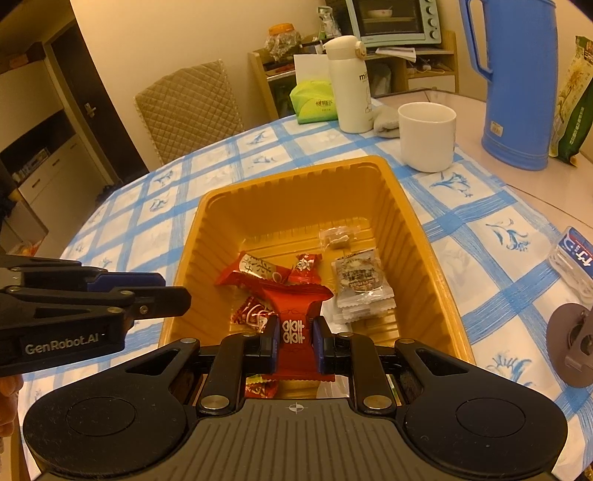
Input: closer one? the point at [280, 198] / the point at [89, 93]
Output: The point at [280, 198]
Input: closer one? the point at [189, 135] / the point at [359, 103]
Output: The point at [359, 103]
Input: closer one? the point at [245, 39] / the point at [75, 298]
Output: The point at [75, 298]
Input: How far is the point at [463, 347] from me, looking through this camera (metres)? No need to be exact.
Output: 0.13 m
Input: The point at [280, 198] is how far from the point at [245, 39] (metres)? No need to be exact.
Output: 1.21 m
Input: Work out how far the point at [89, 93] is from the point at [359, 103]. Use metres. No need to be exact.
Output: 3.20 m
